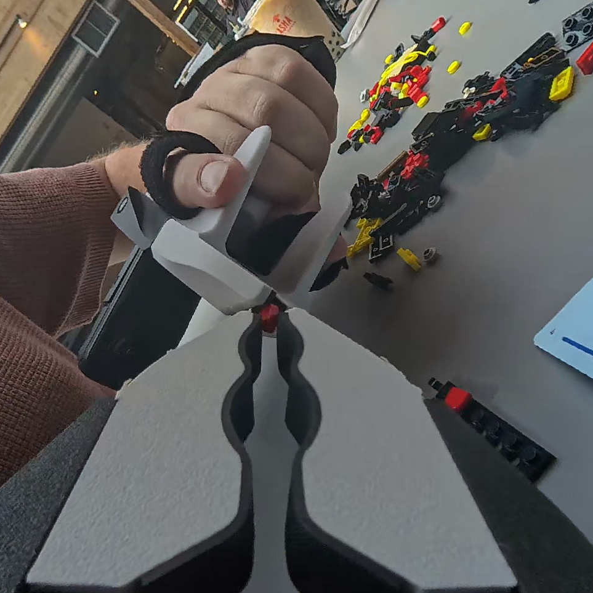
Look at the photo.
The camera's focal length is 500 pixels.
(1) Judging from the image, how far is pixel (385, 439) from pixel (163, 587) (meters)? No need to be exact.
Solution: about 0.04 meters
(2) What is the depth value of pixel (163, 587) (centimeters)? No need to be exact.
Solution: about 6 centimeters
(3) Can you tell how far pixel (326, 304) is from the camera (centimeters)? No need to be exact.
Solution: about 31 centimeters
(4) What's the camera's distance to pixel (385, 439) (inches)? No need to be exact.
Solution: about 3 inches
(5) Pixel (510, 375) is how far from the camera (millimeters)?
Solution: about 172 millimeters
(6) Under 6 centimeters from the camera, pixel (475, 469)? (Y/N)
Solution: N
